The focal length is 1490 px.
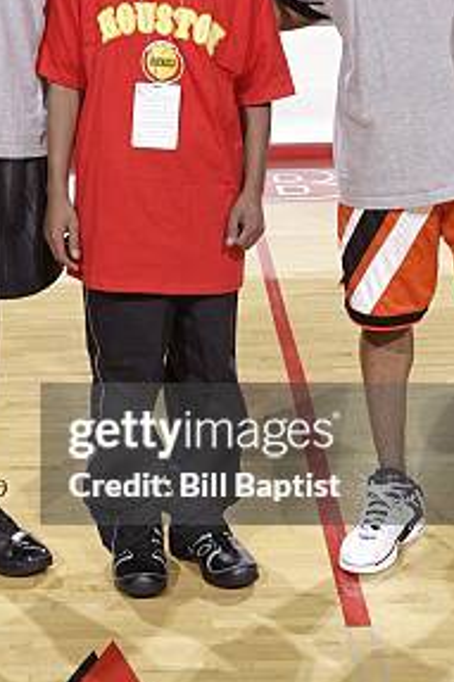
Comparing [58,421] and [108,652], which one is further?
[58,421]

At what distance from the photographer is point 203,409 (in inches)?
109

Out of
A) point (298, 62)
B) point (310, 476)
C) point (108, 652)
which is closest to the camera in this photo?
point (108, 652)

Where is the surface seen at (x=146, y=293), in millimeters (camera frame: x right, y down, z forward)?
(-143, -84, 2636)

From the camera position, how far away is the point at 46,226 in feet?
8.60

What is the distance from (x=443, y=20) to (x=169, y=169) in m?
0.55

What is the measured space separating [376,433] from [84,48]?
37.1 inches

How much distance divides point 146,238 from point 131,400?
0.30 metres

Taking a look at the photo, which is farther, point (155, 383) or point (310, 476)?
point (310, 476)

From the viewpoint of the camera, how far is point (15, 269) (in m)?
2.62

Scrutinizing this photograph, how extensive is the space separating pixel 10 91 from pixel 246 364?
1634 mm

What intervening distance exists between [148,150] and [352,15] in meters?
0.45

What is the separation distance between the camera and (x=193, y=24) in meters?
2.58

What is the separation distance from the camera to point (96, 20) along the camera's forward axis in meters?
2.55

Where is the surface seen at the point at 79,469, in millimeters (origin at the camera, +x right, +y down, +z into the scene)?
(-327, 283, 3330)

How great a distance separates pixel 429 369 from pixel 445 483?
0.77 metres

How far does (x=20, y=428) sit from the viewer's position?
3.56 m

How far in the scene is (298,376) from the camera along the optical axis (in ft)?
12.9

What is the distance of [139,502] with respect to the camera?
283 centimetres

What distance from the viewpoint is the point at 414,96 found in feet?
8.70

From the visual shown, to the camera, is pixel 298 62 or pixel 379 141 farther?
pixel 298 62

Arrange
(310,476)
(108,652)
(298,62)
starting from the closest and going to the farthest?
(108,652)
(310,476)
(298,62)

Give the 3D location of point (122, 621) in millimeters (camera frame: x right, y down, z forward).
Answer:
(-181, 482, 2620)
